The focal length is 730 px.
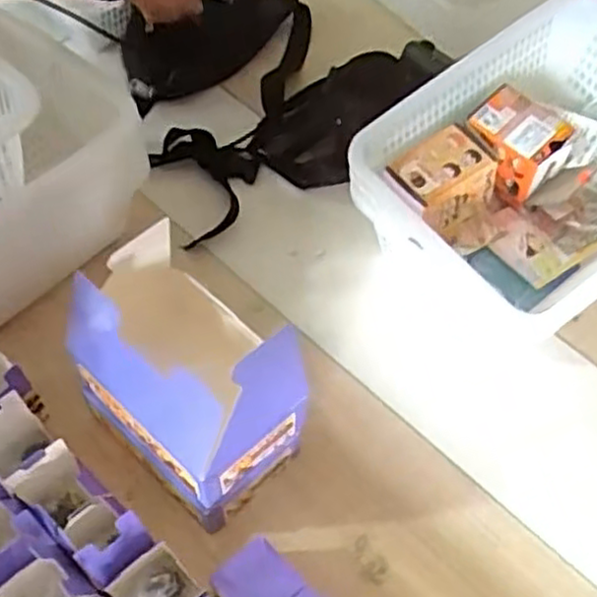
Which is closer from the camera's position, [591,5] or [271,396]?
[271,396]

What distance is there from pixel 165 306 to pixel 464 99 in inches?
16.02

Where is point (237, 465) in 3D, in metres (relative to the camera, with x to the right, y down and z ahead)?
(-0.051, 0.141, 0.599)

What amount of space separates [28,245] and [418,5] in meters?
0.679

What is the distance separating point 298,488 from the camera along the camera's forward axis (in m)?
0.696

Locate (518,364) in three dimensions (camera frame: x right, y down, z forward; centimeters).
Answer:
(22.9, 7.0, 75.1)

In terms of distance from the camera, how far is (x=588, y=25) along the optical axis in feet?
2.688

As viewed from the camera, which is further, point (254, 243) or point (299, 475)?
point (254, 243)

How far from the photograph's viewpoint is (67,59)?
812mm

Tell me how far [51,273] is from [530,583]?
569 mm

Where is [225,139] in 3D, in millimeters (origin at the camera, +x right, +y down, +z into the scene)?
(-98, -207, 992)

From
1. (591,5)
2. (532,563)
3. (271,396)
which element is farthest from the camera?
(591,5)

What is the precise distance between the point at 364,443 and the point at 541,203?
1.082ft

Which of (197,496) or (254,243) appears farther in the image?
(254,243)

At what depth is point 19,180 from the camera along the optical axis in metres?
0.656

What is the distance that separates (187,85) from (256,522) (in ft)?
2.203

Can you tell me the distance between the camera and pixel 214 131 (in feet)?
3.210

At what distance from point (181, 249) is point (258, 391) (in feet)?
1.070

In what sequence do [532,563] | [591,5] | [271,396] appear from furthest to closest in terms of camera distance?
1. [591,5]
2. [532,563]
3. [271,396]

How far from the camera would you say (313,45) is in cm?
109.3

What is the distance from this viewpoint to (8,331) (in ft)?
2.662

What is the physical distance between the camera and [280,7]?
1.067 m

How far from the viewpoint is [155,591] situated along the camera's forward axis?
58.1cm
